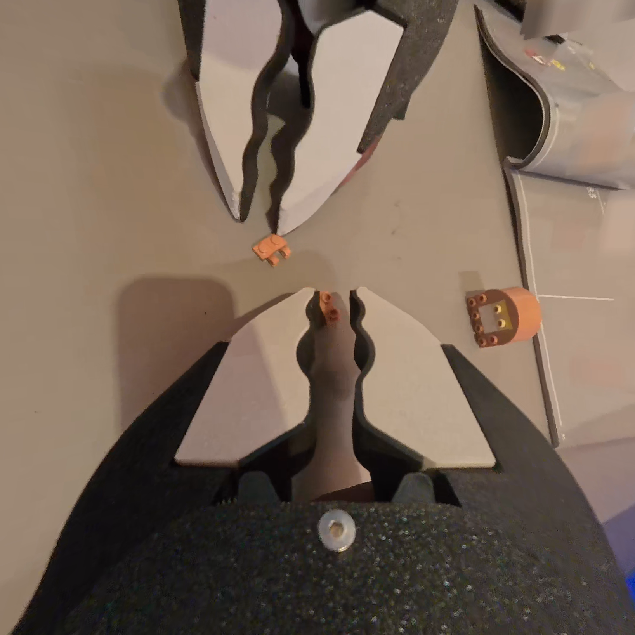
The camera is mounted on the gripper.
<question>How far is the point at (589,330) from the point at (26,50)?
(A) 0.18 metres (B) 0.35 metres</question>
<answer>B</answer>
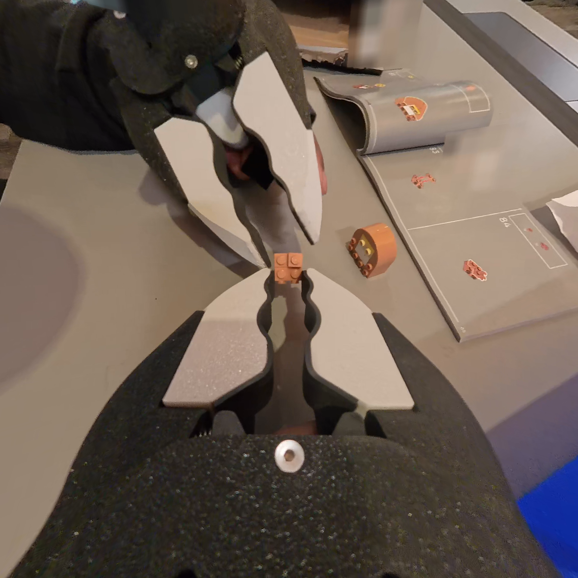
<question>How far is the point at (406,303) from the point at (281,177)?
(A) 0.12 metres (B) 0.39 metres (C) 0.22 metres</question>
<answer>A</answer>
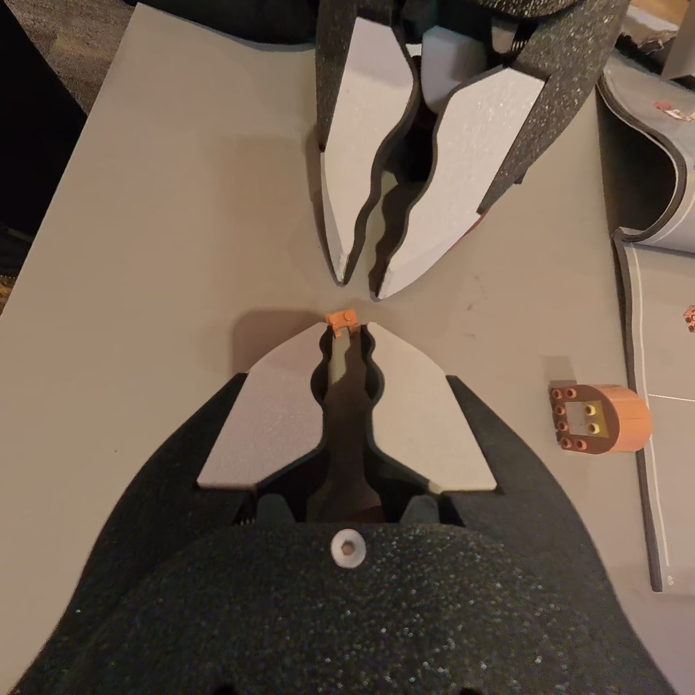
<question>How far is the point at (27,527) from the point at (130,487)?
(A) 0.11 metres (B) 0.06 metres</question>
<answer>A</answer>
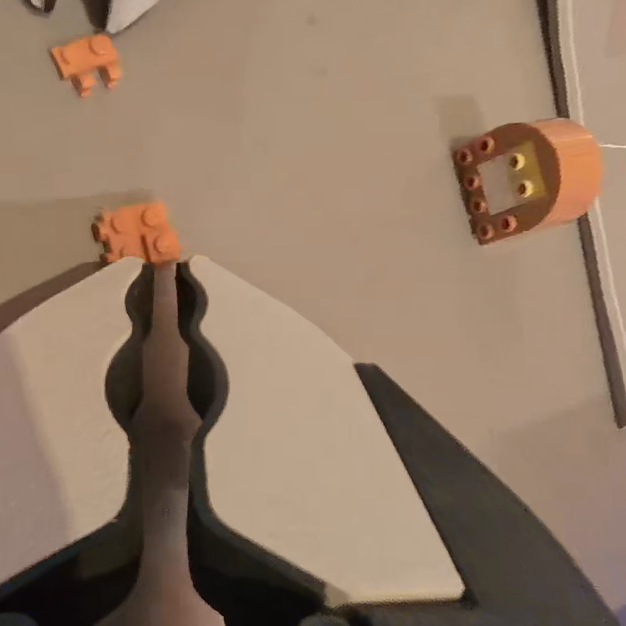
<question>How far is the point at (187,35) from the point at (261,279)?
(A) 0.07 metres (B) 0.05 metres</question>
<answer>A</answer>
